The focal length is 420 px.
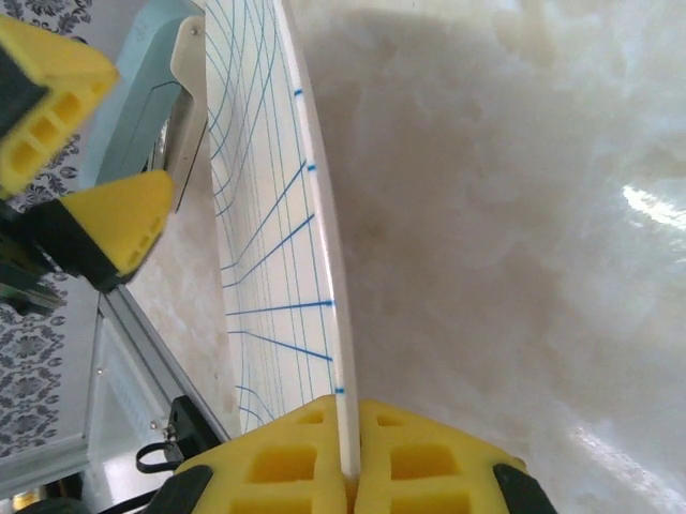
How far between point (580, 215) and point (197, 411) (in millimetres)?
309

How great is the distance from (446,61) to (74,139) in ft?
1.250

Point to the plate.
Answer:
(269,214)

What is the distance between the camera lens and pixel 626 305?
0.132 metres

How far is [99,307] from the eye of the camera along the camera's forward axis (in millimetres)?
499

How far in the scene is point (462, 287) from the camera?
17.1 centimetres

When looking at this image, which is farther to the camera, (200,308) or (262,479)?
(200,308)

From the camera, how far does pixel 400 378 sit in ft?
0.639

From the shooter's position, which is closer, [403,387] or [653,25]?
[653,25]

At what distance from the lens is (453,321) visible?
17.4 centimetres

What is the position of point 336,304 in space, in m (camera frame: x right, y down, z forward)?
(-0.001, 0.007, 0.068)

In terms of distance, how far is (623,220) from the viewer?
0.131 metres

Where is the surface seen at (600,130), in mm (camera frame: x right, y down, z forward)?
(83, -42, 134)

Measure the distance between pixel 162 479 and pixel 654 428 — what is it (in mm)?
411

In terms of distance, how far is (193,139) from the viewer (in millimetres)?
305

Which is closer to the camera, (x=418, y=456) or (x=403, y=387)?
(x=418, y=456)

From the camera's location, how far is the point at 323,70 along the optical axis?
0.219 metres

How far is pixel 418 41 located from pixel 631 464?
0.575 ft
